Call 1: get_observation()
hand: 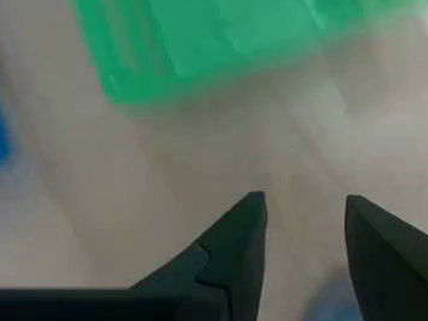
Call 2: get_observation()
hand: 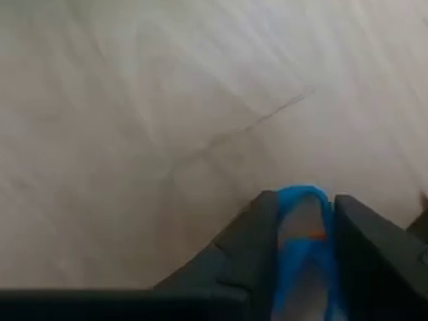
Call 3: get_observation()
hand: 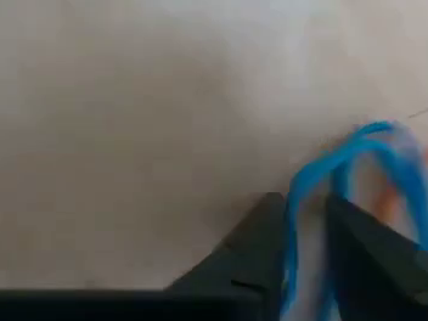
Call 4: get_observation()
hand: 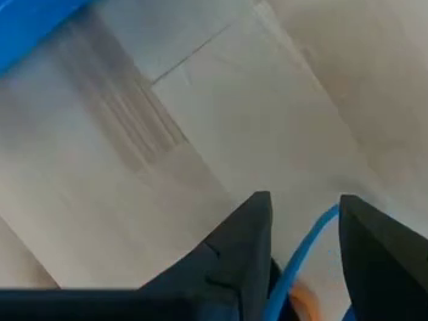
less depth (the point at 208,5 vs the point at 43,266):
the point at 208,5
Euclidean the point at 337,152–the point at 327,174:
8 mm
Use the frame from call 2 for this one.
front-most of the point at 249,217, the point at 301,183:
the point at 249,217
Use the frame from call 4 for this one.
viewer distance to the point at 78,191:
159 mm
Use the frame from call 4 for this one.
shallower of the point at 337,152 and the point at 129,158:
the point at 337,152
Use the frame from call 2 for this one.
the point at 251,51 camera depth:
108 mm
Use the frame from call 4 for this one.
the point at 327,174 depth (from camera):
121 mm
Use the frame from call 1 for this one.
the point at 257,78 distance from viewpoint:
178 mm
